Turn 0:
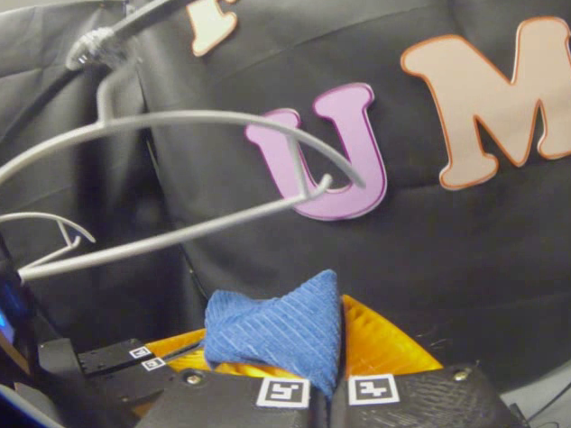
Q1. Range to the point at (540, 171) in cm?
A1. 37.7

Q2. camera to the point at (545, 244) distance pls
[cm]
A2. 41.3

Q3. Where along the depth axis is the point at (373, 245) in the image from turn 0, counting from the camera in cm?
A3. 60.3

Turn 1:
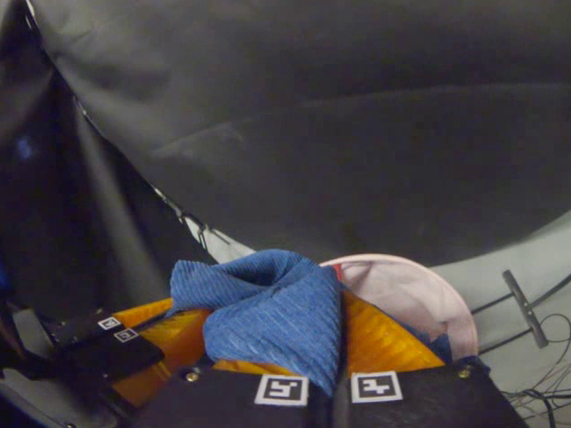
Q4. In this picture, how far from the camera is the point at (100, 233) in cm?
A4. 67.0

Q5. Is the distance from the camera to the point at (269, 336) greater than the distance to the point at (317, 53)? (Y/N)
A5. N

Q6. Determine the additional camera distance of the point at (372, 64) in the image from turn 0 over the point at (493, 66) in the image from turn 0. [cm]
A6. 11.1

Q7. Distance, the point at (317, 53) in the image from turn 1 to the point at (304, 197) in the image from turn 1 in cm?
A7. 34.3

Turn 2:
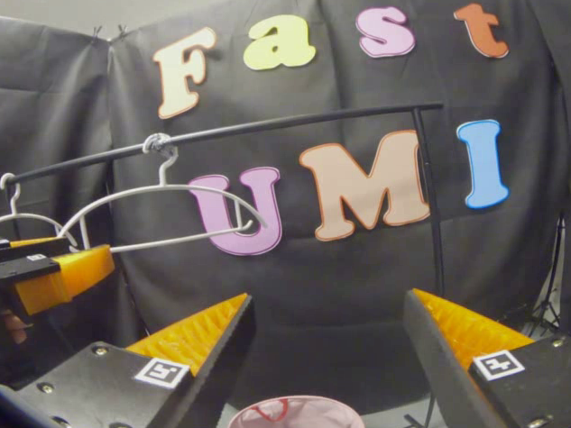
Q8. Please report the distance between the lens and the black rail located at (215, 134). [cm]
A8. 45.9

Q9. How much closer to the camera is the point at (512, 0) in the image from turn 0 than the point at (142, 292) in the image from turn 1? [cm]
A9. 59.6

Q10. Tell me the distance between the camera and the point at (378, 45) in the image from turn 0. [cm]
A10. 42.0

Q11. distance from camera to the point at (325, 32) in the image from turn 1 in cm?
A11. 34.4

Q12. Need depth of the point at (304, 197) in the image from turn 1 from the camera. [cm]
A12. 62.4

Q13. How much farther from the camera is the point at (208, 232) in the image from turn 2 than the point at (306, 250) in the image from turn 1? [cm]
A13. 15.4

